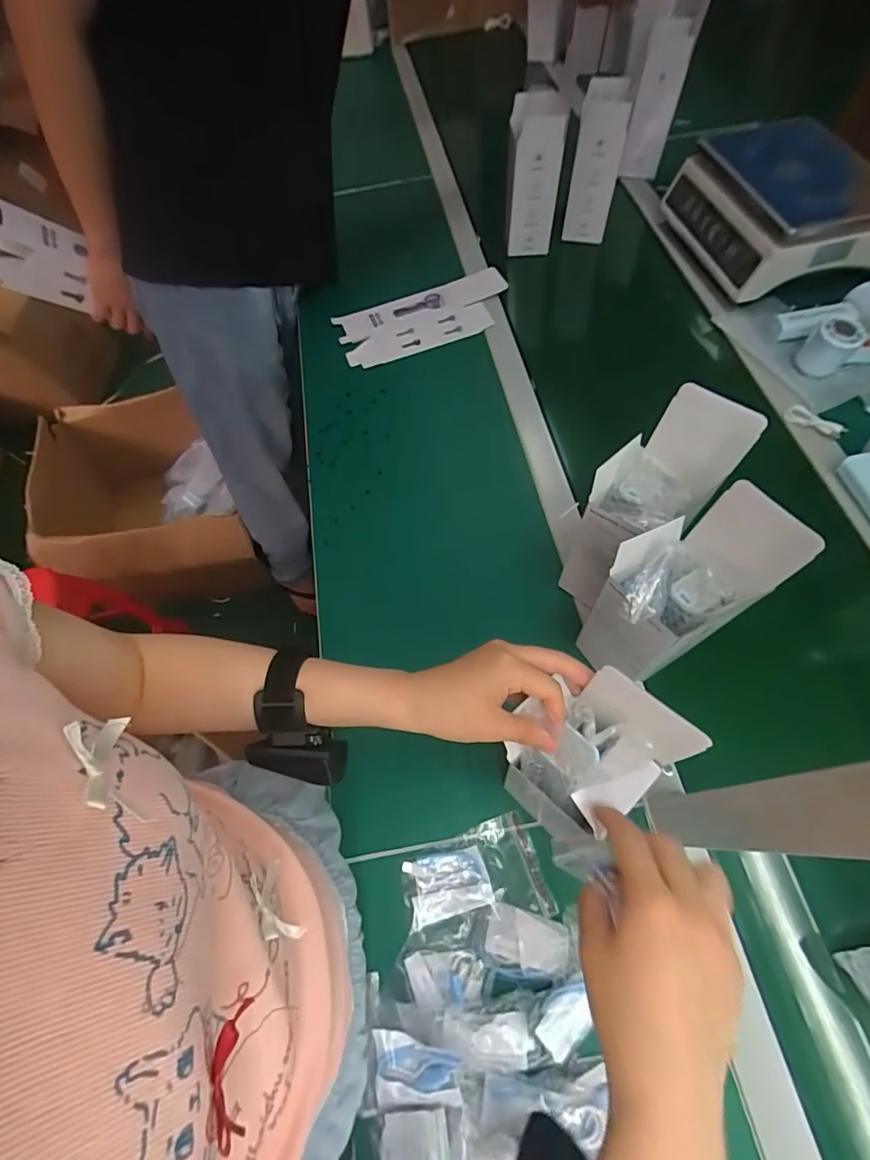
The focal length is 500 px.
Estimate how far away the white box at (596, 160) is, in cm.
83.4
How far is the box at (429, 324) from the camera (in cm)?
81.5
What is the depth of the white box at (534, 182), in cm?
81.7
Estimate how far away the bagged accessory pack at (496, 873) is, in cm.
44.5
